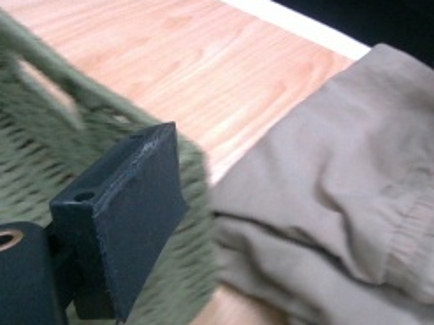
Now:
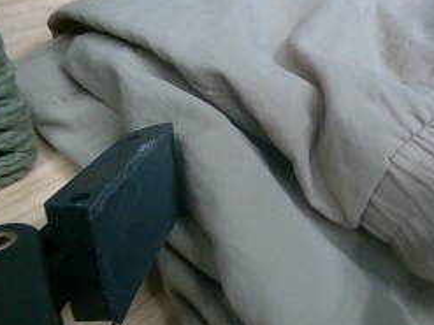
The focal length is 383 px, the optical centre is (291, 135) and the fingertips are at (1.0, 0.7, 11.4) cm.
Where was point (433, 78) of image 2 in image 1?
[408, 174]
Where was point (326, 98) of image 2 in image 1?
[348, 220]
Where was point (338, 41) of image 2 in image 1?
[346, 175]
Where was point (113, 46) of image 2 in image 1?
[238, 222]
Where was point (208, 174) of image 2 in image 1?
[308, 280]
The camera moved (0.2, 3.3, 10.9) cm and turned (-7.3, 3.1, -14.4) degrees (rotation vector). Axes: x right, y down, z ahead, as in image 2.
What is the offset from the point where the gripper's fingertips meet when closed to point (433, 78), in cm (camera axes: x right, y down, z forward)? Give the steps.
In image 1: (408, 174)
Lens distortion: small
Corrected for the turn = (408, 174) rotated by (7.3, -3.1, 14.4) degrees = (378, 150)
Parallax in y = 150 − 78 = 72 px
Pixels from centre = 150 − 135 = 15 px
Depth = (focal length × move down − pixels from centre × move ahead) ÷ parallax = (383 × 3.3 − 15 × 10.9) ÷ 72 = (1263.9 − 163.5) ÷ 72 = 1100.4 ÷ 72 = 15.3 cm
Right of the camera = (x − centre x) × depth ÷ focal length = (433 − 291) × 15.3 ÷ 383 = 5.7 cm
Down from the camera = (y − centre y) × depth ÷ focal length = (78 − 135) × 15.3 ÷ 383 = -2.3 cm
Offset = (right, down, depth) − fingertips = (5.7, -2.3, 15.3) − (1.0, 0.7, 11.4) = (4.7, -3.0, 3.9) cm
Would closing now pinch that exact spot? no
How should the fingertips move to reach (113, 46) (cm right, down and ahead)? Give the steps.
In image 1: (238, 222)
Lens distortion: small
Corrected for the turn = (238, 222) rotated by (7.3, -3.1, 14.4) degrees = (204, 155)
Parallax in y = 155 − 46 = 109 px
Pixels from centre = 155 − 135 = 20 px
Depth = (focal length × move down − pixels from centre × move ahead) ÷ parallax = (383 × 3.3 − 20 × 10.9) ÷ 109 = (1263.9 − 218) ÷ 109 = 1045.9 ÷ 109 = 9.6 cm
Right of the camera = (x − centre x) × depth ÷ focal length = (113 − 291) × 9.6 ÷ 383 = -4.5 cm
Down from the camera = (y − centre y) × depth ÷ focal length = (46 − 135) × 9.6 ÷ 383 = -2.2 cm
Offset = (right, down, depth) − fingertips = (-4.5, -2.2, 9.6) − (1.0, 0.7, 11.4) = (-5.5, -2.9, -1.8) cm
Would closing now pinch that exact spot? no
